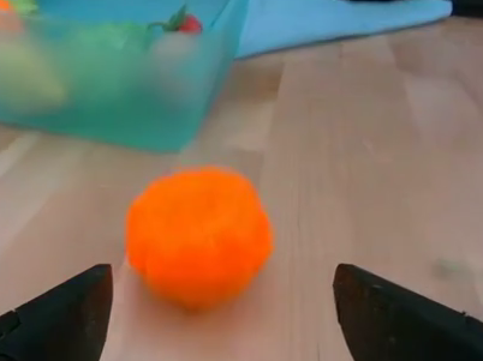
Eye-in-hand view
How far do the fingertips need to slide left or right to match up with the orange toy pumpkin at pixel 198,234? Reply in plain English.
The lateral offset of the orange toy pumpkin at pixel 198,234 from the gripper fingertips is 0.6cm left.

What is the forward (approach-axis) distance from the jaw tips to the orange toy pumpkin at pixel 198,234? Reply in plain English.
The axial distance from the jaws to the orange toy pumpkin at pixel 198,234 is 1.4cm.

